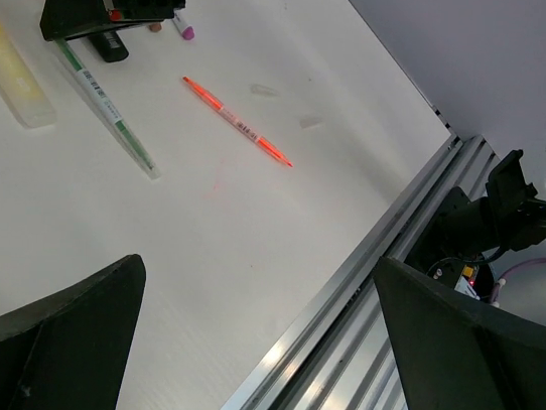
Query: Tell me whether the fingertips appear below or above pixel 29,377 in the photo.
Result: above
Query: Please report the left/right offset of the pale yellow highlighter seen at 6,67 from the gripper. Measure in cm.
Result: 18.8 to the left
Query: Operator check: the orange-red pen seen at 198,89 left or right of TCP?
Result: left
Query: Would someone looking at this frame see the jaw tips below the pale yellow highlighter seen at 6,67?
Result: yes
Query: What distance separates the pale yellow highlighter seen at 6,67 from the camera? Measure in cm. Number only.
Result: 27.9
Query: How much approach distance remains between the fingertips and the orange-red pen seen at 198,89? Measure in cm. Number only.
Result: 25.9
